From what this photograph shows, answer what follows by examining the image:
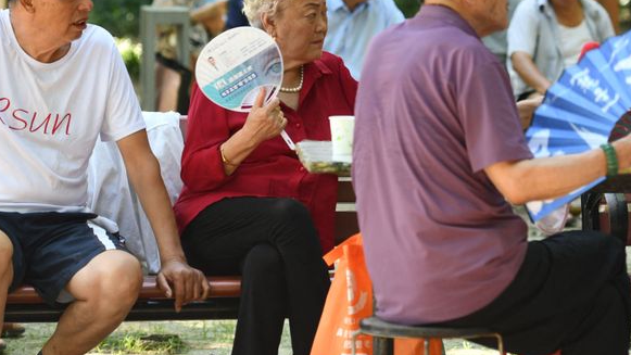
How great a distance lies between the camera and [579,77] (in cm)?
474

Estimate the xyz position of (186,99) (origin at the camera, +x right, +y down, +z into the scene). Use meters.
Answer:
(-0.85, -0.51, 12.11)

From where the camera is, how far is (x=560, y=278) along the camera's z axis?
15.4ft

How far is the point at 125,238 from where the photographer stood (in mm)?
5964

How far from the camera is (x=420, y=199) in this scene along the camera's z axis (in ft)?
14.8

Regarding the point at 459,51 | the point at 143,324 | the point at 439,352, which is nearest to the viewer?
the point at 459,51

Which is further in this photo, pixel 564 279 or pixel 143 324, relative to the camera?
pixel 143 324

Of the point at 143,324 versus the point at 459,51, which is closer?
the point at 459,51

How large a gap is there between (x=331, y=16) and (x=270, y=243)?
12.1 feet

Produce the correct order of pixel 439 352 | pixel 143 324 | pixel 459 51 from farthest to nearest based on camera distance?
pixel 143 324, pixel 439 352, pixel 459 51

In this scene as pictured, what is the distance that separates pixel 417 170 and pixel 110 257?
1.28m

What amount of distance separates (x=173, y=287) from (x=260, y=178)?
464 millimetres

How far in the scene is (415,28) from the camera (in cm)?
459

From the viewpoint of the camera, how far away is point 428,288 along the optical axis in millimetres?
4547

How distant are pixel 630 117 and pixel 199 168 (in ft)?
4.85

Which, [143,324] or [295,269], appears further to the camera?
[143,324]

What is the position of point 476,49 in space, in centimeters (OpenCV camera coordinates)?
(39, -31, 448)

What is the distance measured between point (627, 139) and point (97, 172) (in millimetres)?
2148

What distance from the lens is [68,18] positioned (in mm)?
5464

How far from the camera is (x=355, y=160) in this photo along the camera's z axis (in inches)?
183

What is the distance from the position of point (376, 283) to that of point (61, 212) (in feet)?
4.32

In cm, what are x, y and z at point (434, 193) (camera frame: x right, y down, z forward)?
(29, 4, 451)

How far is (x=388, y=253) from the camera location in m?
4.60
